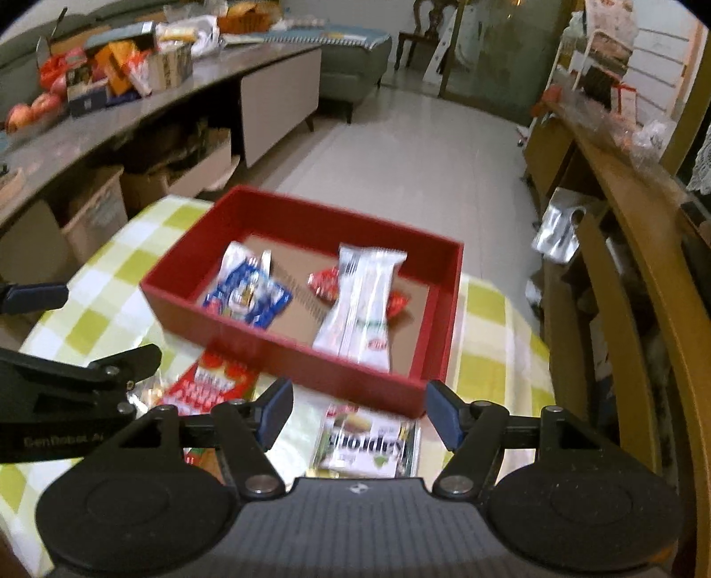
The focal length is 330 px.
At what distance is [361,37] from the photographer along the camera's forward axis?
1.055m

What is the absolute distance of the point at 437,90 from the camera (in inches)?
80.16

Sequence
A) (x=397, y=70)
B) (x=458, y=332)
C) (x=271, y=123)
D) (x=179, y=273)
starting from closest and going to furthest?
1. (x=179, y=273)
2. (x=458, y=332)
3. (x=271, y=123)
4. (x=397, y=70)

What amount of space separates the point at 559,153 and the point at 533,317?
0.547m

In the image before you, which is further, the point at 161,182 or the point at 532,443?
the point at 161,182

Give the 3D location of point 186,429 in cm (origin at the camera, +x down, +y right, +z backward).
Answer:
(3.3, -4.8, -7.9)

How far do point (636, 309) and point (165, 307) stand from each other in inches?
24.27

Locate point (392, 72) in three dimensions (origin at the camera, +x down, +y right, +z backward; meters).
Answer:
(-2.029, 0.295, -2.303)

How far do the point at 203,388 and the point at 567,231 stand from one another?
823 mm

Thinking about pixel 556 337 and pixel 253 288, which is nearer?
pixel 253 288

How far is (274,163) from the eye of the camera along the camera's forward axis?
1.055 m

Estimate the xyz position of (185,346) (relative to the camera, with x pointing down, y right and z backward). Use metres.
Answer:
(0.038, -0.178, -0.309)

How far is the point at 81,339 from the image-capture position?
0.291 m

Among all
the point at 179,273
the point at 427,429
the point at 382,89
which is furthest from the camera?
the point at 382,89

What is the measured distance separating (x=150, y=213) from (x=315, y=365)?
40.0cm

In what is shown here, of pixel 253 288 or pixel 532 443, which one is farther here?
pixel 253 288

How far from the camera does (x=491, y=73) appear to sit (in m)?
1.724

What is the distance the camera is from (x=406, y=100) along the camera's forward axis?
5.672ft

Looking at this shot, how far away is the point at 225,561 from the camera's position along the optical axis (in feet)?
0.116

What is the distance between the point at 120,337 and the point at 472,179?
1228mm

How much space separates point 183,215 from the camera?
1.439 feet

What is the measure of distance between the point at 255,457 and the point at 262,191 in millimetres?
363

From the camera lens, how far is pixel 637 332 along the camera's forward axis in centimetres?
33.2
